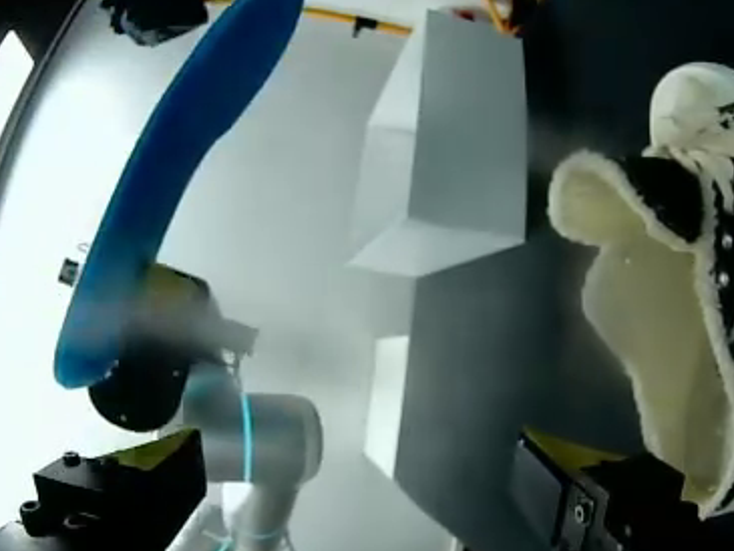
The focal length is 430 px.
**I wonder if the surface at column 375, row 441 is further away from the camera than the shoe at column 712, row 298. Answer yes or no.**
Yes.

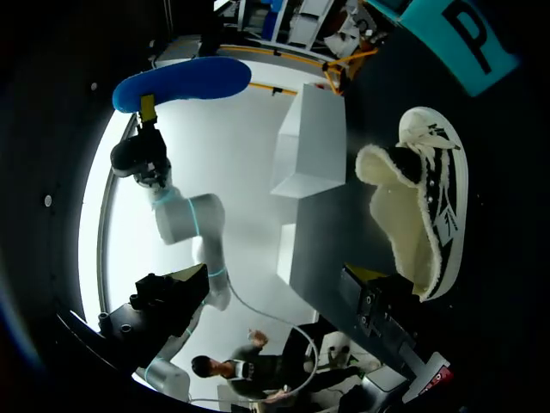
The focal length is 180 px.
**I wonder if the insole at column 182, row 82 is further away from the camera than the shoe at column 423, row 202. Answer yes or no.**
Yes.

